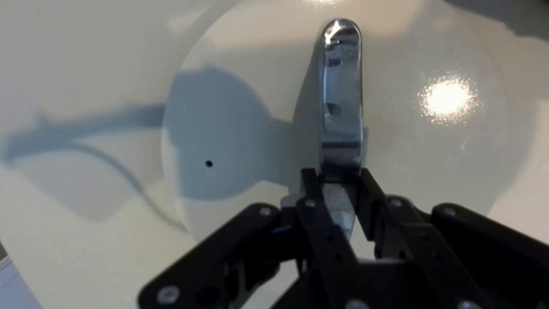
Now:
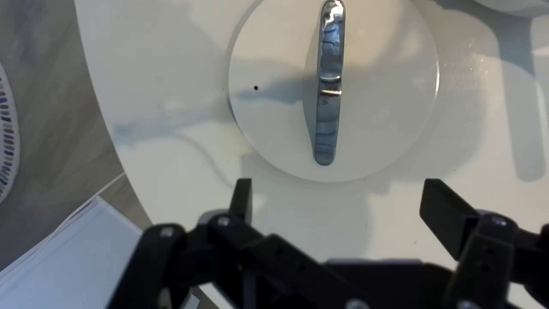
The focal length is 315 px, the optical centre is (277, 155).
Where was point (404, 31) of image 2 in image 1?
[455, 69]
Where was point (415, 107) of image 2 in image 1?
[463, 180]
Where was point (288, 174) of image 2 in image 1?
hidden
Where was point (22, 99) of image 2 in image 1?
out of view
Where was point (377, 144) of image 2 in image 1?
hidden
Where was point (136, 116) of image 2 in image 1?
[27, 191]
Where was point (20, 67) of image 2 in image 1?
out of view
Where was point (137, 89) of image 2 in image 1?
[24, 150]
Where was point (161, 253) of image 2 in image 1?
on the gripper
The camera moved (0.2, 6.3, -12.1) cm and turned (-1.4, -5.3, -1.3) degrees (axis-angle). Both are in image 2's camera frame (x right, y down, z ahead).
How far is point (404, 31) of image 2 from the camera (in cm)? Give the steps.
Match in image 1: (455, 69)
Lens distortion: small
With the camera's turn undone = (455, 69) rotated by (1.4, 5.3, 1.3) degrees = (499, 60)
Shift in x = 499 - 404 = 95 px
Pixels from centre = 499 - 277 = 222 px
Depth = (focal length · move right - pixels from centre · move ahead) / shift = (315 · 0.2 - 222 · (-12.1)) / 95 = (63 - (-2686.2)) / 95 = 2749.2 / 95 = 28.9 cm
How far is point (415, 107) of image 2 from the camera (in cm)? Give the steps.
Match in image 1: (463, 180)
Lens distortion: small
With the camera's turn undone = (463, 180) rotated by (1.4, 5.3, 1.3) degrees = (504, 178)
Shift in x = 504 - 415 = 89 px
Pixels from centre = 504 - 277 = 227 px
Depth = (focal length · move right - pixels from centre · move ahead) / shift = (315 · 0.2 - 227 · (-12.1)) / 89 = (63 - (-2746.7)) / 89 = 2809.7 / 89 = 31.6 cm
